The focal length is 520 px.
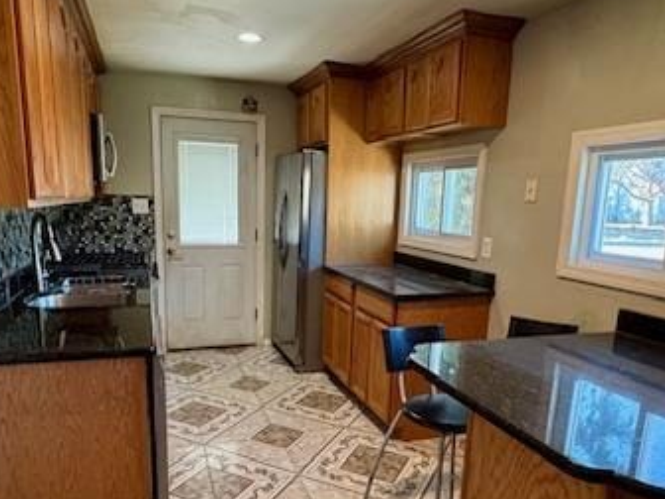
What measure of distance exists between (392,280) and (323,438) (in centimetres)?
106

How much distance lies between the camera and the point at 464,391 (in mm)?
1418

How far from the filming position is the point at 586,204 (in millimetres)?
2435

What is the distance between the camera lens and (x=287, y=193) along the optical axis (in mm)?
4175

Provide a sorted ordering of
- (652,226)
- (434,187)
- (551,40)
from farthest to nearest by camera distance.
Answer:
(434,187) > (551,40) > (652,226)

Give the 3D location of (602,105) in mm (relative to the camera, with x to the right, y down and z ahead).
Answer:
(1154, -598, 2356)

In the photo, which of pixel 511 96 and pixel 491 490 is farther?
pixel 511 96

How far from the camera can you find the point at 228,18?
114 inches

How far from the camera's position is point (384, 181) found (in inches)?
157

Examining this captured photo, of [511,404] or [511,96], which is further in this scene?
[511,96]

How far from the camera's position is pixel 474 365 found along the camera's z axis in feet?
5.39

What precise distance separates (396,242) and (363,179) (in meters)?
0.55

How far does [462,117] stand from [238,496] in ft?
7.23

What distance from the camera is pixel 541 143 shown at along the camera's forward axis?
2.70 m

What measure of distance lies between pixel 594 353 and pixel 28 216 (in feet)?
10.1

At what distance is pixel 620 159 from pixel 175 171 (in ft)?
10.5

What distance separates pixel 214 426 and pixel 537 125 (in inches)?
94.9

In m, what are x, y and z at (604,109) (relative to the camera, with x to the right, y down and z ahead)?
(1.16, -0.58, 2.35)

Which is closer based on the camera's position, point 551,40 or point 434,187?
point 551,40

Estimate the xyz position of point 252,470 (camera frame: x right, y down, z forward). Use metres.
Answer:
(-0.41, 1.12, 2.53)

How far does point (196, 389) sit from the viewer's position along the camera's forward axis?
11.8 feet

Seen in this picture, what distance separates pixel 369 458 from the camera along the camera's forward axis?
8.87ft

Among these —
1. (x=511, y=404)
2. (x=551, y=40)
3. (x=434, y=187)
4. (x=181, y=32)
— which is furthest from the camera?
(x=434, y=187)
